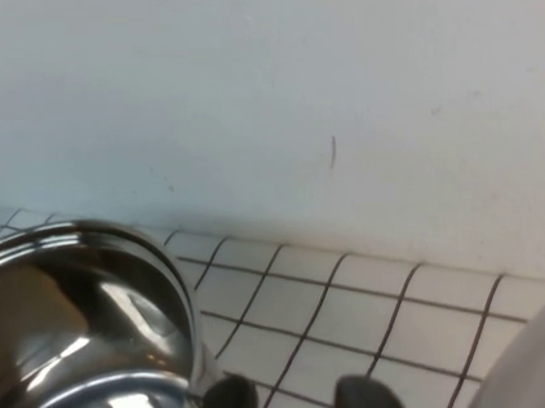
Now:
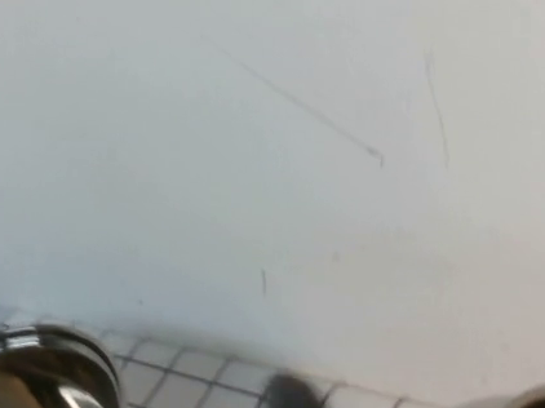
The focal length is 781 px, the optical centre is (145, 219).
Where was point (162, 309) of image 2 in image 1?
[199, 194]
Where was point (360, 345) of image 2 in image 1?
[453, 216]
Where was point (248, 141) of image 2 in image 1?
out of view
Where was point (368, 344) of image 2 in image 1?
[464, 214]
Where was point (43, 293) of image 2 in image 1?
[53, 188]
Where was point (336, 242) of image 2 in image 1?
[438, 90]
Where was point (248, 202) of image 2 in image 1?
[323, 49]
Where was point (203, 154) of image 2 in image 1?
out of view
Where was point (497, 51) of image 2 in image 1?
out of view
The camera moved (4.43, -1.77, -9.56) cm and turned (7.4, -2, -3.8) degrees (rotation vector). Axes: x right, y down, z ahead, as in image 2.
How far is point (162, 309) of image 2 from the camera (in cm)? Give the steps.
Same point in image 1: (199, 194)
Lens distortion: small
Corrected for the turn = (199, 194) rotated by (-7.4, 2, 3.8) degrees = (225, 300)
Parallax in x = 225 - 162 = 63 px
Pixels from centre = 225 - 145 = 80 px
Depth = (focal length * move right - pixels from centre * move ahead) / parallax = (781 * 4.43 - 80 * (-9.56)) / 63 = (3459.83 - (-764.8)) / 63 = 4224.63 / 63 = 67.1 cm
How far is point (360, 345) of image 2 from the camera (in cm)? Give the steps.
Same point in image 1: (453, 216)
Lens distortion: small
Corrected for the turn = (453, 216) rotated by (-7.4, 2, 3.8) degrees = (484, 340)
Parallax in x = 484 - 360 = 124 px
Pixels from centre = 484 - 145 = 339 px
Depth = (focal length * move right - pixels from centre * move ahead) / parallax = (781 * 4.43 - 339 * (-9.56)) / 124 = (3459.83 - (-3240.84)) / 124 = 6700.67 / 124 = 54.0 cm
